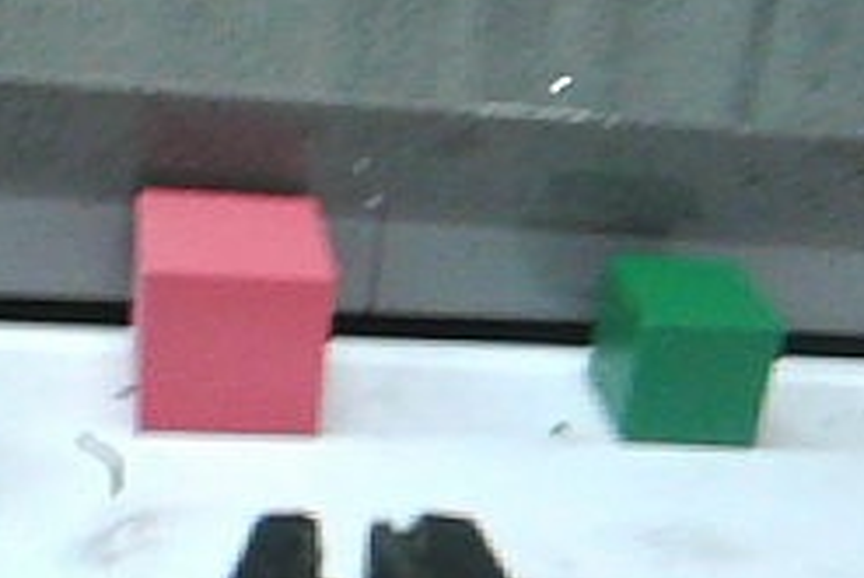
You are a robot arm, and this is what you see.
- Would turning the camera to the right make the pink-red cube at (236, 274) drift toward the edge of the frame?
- yes
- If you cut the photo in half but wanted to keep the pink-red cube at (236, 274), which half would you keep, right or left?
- left
